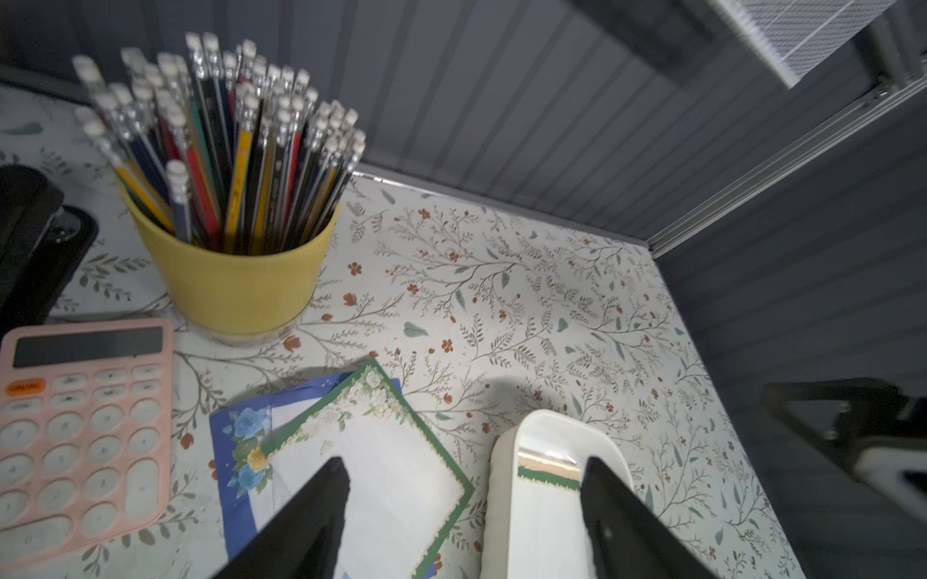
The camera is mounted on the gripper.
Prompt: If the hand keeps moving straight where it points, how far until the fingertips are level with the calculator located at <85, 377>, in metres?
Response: 0.115 m

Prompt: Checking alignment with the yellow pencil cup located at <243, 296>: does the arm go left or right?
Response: left

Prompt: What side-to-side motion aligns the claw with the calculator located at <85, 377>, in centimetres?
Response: 26.6 cm left

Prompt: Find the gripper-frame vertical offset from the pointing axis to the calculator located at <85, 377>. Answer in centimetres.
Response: 6.6 cm down

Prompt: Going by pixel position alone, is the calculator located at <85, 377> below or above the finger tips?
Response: above

